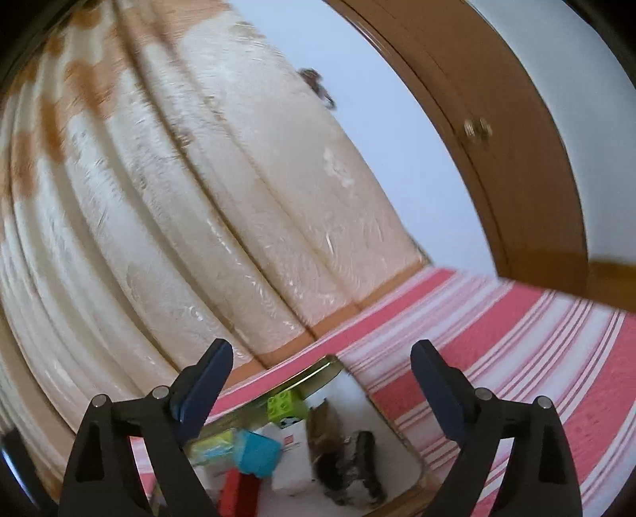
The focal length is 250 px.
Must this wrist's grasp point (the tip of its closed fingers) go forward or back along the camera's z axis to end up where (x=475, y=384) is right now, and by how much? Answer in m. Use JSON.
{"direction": "forward", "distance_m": 0.048}

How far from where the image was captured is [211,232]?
36.0cm

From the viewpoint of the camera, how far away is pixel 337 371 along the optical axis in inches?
11.12

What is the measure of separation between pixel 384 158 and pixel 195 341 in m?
0.528

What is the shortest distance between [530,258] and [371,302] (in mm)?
627

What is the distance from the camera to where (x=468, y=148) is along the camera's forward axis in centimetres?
49.7

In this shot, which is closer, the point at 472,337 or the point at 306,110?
the point at 472,337

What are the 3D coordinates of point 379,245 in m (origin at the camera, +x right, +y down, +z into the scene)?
(0.105, -0.051, 0.428)

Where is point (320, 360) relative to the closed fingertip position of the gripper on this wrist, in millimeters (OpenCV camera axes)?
(-1, 66, 147)

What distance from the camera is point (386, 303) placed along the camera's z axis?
424 millimetres

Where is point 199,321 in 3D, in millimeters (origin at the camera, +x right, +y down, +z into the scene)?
(-213, 83, 388)

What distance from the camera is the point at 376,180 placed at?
0.394 meters

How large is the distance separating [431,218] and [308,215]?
0.305 m

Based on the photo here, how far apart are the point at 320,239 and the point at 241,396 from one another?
310 millimetres

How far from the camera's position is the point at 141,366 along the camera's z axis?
376mm

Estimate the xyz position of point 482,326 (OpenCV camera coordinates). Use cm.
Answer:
(18.8, 6.1, 23.5)

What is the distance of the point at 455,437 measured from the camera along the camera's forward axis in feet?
0.198

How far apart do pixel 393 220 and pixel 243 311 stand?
312 millimetres

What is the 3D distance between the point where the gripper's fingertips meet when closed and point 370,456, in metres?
0.111

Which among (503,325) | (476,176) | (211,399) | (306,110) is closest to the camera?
(211,399)

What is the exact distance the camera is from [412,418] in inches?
7.37

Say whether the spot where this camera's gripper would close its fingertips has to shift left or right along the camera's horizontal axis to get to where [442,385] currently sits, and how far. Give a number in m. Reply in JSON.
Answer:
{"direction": "right", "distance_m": 0.044}

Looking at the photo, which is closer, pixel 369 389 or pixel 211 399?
pixel 211 399

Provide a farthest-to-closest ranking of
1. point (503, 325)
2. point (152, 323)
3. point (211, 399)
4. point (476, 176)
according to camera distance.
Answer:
point (476, 176), point (152, 323), point (503, 325), point (211, 399)

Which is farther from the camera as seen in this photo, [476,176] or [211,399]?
[476,176]

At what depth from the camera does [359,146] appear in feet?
1.512

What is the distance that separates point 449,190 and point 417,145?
0.132 meters
